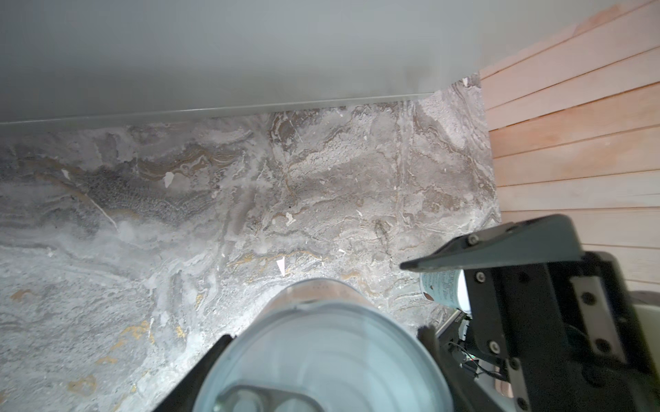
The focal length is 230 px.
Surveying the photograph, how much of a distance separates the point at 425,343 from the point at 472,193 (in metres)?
0.49

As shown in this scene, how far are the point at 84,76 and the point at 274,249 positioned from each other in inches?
7.10

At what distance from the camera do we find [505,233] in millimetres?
114

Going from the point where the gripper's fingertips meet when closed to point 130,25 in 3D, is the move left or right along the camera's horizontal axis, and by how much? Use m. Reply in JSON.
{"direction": "left", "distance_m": 0.080}

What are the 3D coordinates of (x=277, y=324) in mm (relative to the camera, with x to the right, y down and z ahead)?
(-13, 30, 67)

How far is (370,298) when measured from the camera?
32.2cm

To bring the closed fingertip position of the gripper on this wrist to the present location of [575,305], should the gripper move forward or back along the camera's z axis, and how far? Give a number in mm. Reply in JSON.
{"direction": "forward", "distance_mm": 28}

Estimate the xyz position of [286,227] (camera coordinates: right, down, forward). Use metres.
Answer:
(-0.042, 0.016, 0.257)

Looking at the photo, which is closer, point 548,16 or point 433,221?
point 548,16

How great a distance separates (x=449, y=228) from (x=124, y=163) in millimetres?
469

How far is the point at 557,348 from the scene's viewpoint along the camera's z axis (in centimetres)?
12.1

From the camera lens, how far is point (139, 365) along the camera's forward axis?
0.19 meters

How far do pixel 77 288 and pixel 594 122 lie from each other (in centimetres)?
79.2

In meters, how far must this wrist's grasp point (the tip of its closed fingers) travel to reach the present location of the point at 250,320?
0.17

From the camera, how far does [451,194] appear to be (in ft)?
1.43

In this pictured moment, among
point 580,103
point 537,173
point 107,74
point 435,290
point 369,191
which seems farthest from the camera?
point 537,173

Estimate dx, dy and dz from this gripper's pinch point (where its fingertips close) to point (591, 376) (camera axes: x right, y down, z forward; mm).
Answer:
(126, 21, 14)

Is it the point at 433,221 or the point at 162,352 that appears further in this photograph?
the point at 433,221

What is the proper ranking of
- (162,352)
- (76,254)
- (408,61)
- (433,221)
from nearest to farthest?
(76,254), (162,352), (408,61), (433,221)

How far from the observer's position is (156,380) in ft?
0.63

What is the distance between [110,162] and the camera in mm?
180

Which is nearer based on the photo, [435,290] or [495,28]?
[495,28]

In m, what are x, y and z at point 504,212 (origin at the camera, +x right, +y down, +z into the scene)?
(0.479, 0.000, 0.612)

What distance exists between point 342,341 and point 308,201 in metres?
0.21

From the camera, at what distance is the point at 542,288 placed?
0.426 ft

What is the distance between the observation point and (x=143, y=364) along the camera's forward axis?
0.19 metres
